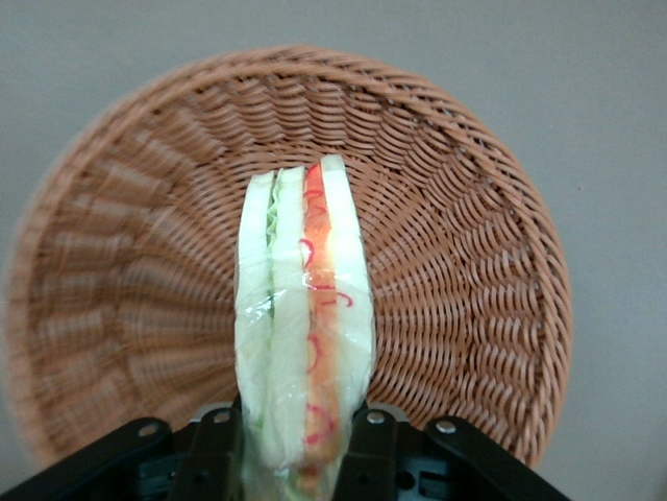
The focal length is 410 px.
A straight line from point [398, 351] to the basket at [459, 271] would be sixty-two millimetres long.
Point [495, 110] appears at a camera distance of two hundred sixty-two millimetres.
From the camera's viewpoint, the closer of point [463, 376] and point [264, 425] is point [264, 425].
